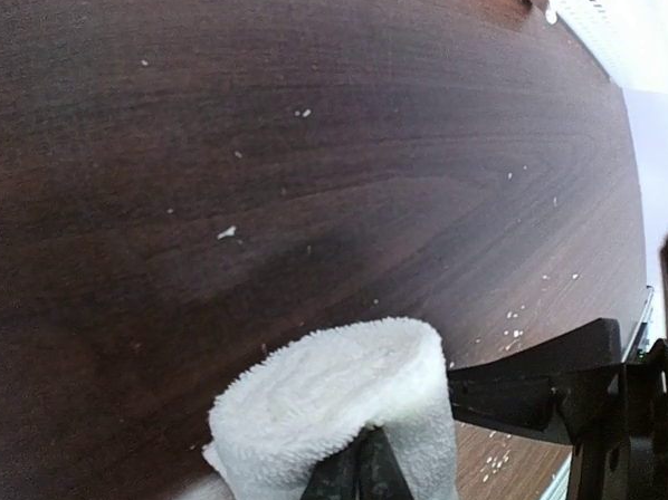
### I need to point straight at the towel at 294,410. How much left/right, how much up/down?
1.5 cm to the left, then 1.5 cm up

